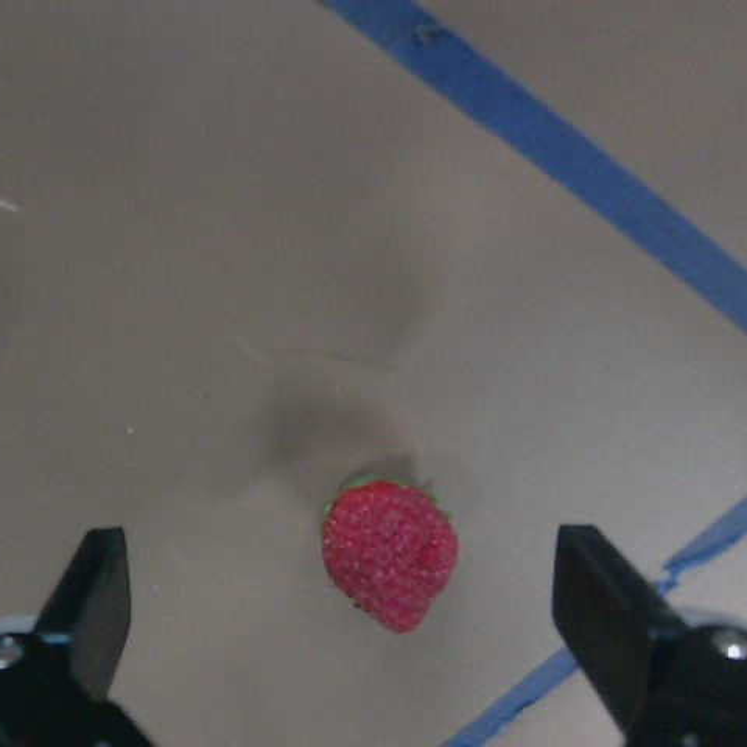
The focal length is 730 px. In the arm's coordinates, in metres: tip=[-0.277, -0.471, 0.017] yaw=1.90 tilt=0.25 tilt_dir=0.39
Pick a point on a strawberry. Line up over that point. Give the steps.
Strawberry: pixel (389, 543)
Going straight down, the gripper lands at: (337, 532)
Gap right in the picture: about 0.012 m
Gap up in the picture: about 0.000 m
Picture right, in the arm's axes = (cos(yaw), sin(yaw)) = (cos(1.90), sin(1.90)) = (-0.323, 0.946)
Picture up, in the arm's axes = (-sin(yaw), cos(yaw)) = (-0.946, -0.323)
Move = gap right * picture right + gap up * picture up = 0.012 * (-0.323, 0.946) + 0.000 * (-0.946, -0.323) = (-0.004, 0.011) m
Goal = tip + move = (-0.277, -0.471) + (-0.004, 0.011) = (-0.281, -0.460) m
Distance to move = sqrt((-0.004)^2 + 0.011^2) = 0.012 m
Lined up already (within 0.02 m)? 0.012 < 0.02, so yes
